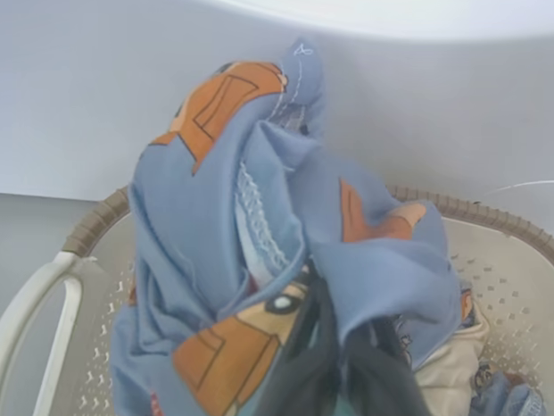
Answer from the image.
The camera's distance to the bunched light blue garment at 229,255 comes out to eleven centimetres.
Between the surface at 70,20 and the surface at 537,404, the one that lies farther from the camera is the surface at 537,404.
The surface at 187,136 has a depth from the camera of thirteen centimetres.
In terms of distance to the camera, between the surface at 460,41 and the surface at 153,94 the larger belongs to the surface at 153,94.
In the comparison between the surface at 62,401 and the surface at 433,18, the closer to the camera is the surface at 433,18.
